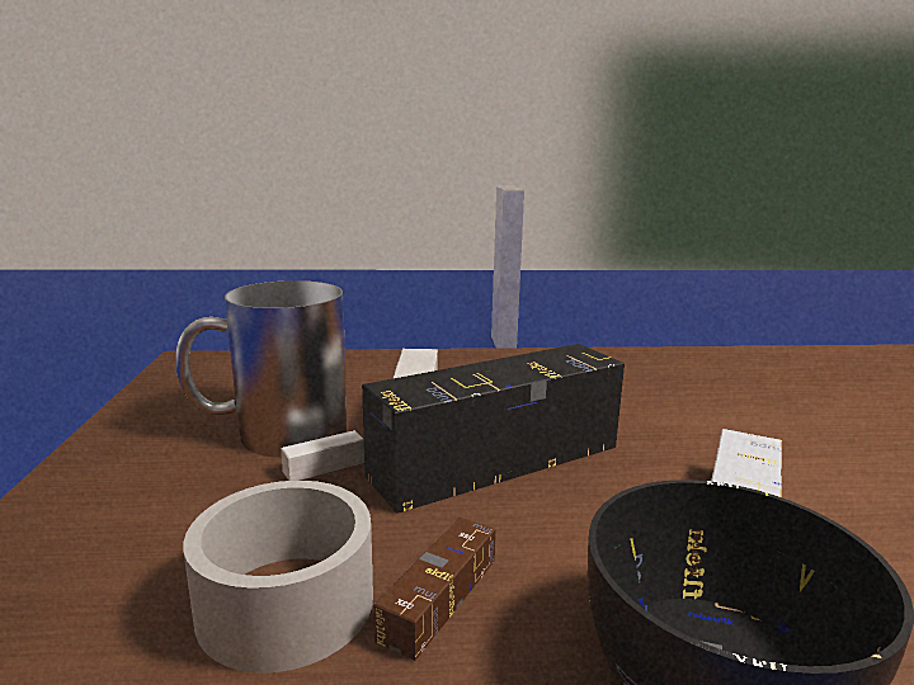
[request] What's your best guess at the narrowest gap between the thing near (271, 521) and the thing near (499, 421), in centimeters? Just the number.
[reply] 5.4
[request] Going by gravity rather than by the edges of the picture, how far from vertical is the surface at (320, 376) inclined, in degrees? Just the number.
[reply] 1
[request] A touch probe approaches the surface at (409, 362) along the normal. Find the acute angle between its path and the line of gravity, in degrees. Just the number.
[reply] 0
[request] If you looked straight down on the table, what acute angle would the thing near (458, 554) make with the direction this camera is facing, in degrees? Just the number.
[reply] 29
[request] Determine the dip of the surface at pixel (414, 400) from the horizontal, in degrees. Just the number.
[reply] 1
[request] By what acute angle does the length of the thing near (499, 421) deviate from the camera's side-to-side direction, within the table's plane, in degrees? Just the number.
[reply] 30
